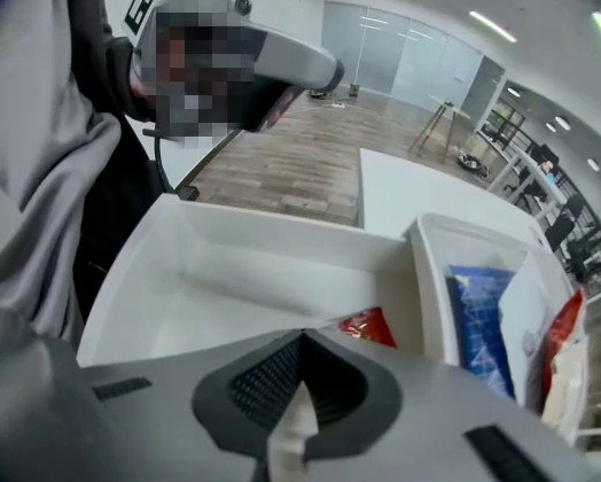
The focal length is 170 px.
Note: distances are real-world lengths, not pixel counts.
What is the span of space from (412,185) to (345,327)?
256 millimetres

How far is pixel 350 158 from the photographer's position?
5.438ft

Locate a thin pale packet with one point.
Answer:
(293, 430)

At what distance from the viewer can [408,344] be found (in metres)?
0.119

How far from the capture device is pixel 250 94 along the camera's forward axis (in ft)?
0.408

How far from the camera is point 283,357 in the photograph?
0.082m

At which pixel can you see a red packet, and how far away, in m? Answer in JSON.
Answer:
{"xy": [372, 326], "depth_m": 0.131}

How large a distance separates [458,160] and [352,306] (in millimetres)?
3159

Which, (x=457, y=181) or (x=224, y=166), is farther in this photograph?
(x=224, y=166)

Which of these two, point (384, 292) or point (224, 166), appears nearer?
point (384, 292)

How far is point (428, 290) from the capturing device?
0.235 feet

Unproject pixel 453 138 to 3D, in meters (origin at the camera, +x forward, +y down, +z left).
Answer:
(2.465, -2.093, -3.031)

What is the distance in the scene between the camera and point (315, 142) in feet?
5.902

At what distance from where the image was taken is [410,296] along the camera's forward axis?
140 millimetres

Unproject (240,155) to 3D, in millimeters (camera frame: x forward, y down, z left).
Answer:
(1626, -872, 616)

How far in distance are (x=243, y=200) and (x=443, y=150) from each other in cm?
289.8

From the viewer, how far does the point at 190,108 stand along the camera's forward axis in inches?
4.52

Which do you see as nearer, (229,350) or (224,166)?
(229,350)

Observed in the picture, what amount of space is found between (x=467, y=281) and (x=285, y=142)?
205.1 centimetres
